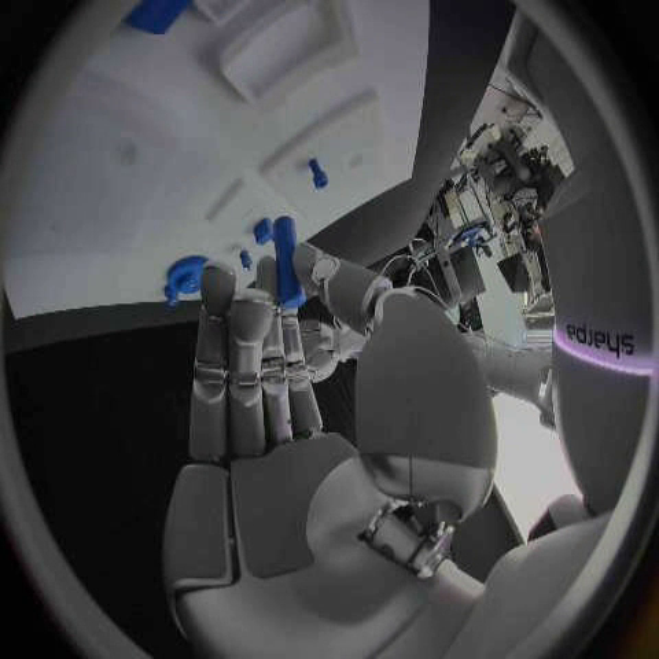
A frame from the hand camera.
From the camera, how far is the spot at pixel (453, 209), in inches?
Looks like 39.3 in.
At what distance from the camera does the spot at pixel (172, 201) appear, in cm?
It's about 10.6 cm away.
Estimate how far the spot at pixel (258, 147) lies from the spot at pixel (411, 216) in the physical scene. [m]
It comes to 0.379 m.
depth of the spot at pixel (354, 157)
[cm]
I'd say 16.0 cm.
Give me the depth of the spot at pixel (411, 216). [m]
0.376 m, roughly.
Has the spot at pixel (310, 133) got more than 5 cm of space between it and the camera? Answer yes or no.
yes
